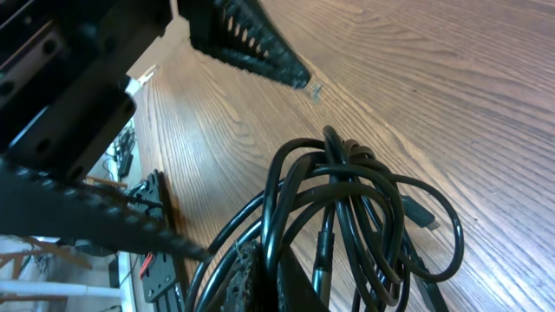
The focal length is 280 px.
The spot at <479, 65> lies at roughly 327 millimeters from the camera.
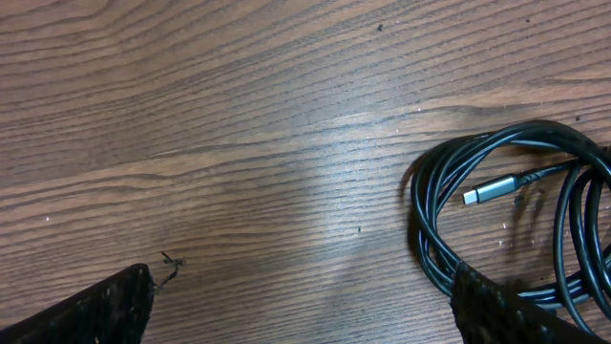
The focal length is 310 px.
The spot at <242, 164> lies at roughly 188 millimeters from the camera.
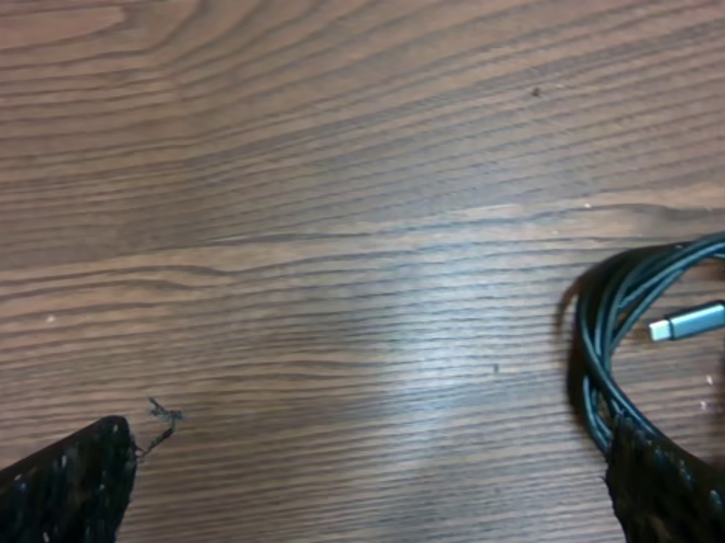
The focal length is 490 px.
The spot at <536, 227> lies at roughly 211 millimeters from the camera.
